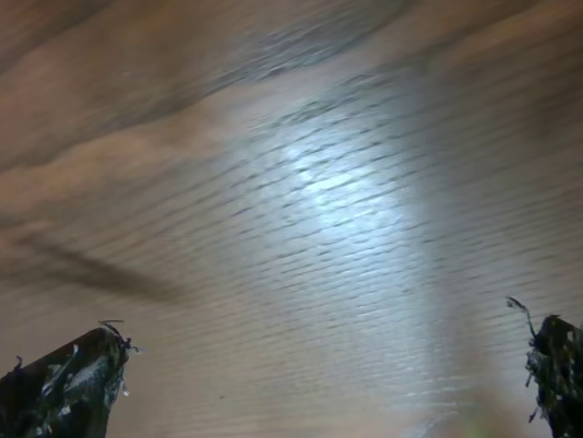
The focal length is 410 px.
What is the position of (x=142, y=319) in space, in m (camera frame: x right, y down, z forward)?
(-0.065, 0.044, 0.184)

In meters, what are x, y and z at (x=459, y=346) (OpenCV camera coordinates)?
(0.074, 0.056, 0.175)

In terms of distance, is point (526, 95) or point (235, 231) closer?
point (526, 95)

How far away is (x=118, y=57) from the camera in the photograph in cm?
11.0

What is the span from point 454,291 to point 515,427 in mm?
123

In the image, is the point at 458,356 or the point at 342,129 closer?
the point at 342,129

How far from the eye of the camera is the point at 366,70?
0.104 meters

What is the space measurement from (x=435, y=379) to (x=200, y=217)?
137mm

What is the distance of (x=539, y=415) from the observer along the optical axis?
20.6 cm

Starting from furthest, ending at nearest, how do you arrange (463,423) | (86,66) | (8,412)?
(463,423), (86,66), (8,412)

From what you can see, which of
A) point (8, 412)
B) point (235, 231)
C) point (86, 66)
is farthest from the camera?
point (235, 231)

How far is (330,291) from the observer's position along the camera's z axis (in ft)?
0.526

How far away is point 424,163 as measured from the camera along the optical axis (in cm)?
12.0

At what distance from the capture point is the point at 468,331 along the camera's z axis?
16.7 centimetres

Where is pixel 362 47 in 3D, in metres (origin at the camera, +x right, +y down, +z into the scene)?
(0.018, -0.043, 0.101)

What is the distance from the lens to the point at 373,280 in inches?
6.05

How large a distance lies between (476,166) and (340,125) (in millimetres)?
42

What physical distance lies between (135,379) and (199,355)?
1.82 inches

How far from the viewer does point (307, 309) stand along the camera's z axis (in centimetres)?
16.9

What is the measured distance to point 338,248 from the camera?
0.145 m

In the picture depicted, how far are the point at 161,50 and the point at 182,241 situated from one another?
68 mm

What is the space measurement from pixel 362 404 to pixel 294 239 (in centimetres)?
12.0
